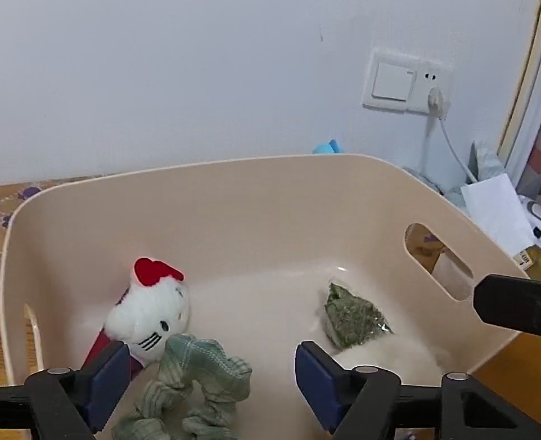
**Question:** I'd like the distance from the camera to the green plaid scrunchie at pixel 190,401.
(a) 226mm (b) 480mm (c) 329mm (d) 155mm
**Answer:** (a) 226mm

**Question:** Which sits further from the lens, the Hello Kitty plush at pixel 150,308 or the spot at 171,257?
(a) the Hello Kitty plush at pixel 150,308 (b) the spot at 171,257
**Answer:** (b) the spot at 171,257

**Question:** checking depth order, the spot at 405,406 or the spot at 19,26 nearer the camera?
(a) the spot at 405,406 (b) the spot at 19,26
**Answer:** (a) the spot at 405,406

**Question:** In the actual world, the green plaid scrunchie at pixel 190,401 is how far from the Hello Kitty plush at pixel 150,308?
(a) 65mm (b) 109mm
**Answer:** (a) 65mm

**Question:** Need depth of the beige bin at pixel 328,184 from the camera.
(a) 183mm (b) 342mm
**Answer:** (b) 342mm

